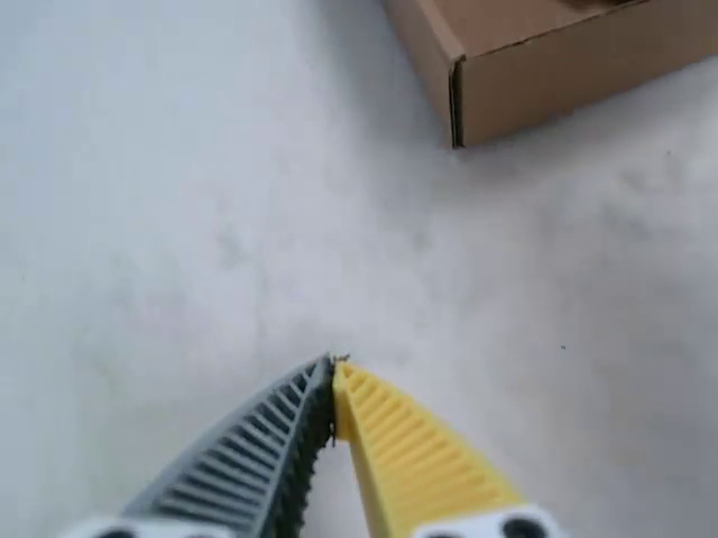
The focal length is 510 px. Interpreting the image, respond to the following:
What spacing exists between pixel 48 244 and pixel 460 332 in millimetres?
180

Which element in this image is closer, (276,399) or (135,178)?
(276,399)

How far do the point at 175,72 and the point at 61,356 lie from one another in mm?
138

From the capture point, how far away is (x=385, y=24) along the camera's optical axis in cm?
22.1

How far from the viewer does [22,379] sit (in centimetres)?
19.9

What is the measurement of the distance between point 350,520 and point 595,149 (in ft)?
0.48

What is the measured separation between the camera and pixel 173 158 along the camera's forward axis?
0.22 metres

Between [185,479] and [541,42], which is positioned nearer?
[185,479]

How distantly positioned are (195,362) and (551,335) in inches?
4.84

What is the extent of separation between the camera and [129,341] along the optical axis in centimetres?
19.4

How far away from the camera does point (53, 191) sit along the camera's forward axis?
0.23 m

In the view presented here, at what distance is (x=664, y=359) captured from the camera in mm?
149

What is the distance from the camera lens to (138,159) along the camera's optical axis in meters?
0.23

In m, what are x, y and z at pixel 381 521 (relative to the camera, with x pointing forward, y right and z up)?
(0.083, 0.003, -0.042)

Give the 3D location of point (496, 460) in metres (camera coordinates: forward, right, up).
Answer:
(0.150, 0.040, -0.057)

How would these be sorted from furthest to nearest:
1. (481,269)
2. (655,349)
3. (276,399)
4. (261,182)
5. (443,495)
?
(261,182)
(481,269)
(655,349)
(276,399)
(443,495)

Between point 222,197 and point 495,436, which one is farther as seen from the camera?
point 222,197

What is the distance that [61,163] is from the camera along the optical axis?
23.7 cm

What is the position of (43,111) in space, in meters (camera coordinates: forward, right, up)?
(0.253, -0.159, 0.079)

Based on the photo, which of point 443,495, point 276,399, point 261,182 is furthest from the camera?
point 261,182

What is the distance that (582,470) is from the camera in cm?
14.4

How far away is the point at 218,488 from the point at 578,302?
0.402 feet

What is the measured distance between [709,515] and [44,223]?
10.44 inches
